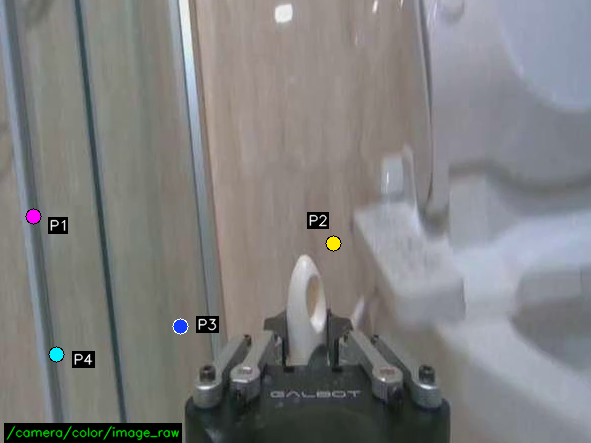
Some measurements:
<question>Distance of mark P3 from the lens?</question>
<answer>691 mm</answer>
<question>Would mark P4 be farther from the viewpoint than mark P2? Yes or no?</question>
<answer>No</answer>
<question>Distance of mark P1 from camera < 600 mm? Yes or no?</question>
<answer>Yes</answer>
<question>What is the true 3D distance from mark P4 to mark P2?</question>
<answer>536 mm</answer>
